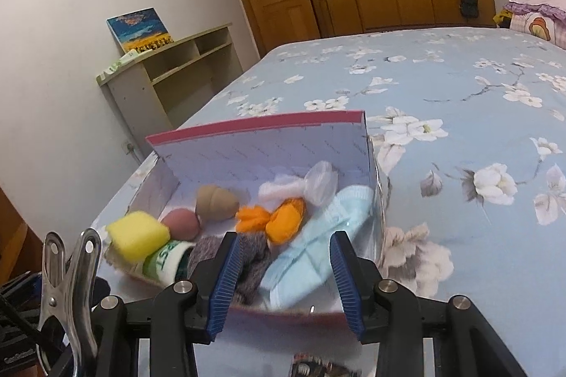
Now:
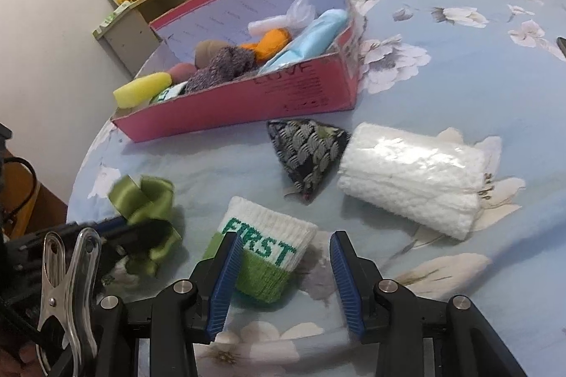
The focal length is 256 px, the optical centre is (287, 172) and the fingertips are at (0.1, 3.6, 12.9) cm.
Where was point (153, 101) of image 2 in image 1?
[149, 261]
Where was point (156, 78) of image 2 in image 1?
[152, 234]
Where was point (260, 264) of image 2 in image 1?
out of view
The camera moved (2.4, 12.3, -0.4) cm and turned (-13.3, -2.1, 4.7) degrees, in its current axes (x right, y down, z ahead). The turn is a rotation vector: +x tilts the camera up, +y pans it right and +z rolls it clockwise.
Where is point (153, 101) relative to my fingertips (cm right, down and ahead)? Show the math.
In image 1: (149, 261)
Lens distortion: too large to triangulate
Depth ≈ 24.4 cm
Right of the camera ≈ -14.7 cm
Down from the camera ≈ -7.8 cm
Offset = (right, down, depth) − fingertips = (-14.7, -7.8, 24.4) − (0.1, 3.6, 12.9) = (-14.8, -11.4, 11.5) cm
Between the fingers? no
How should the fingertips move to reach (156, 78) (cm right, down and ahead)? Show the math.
In image 1: (152, 234)
Lens distortion: too large to triangulate
Depth ≈ 24.3 cm
Right of the camera ≈ -14.6 cm
Down from the camera ≈ -10.4 cm
Offset = (right, down, depth) − fingertips = (-14.6, -10.4, 24.3) − (0.1, 3.6, 12.9) = (-14.7, -14.0, 11.4) cm
Between the fingers? no
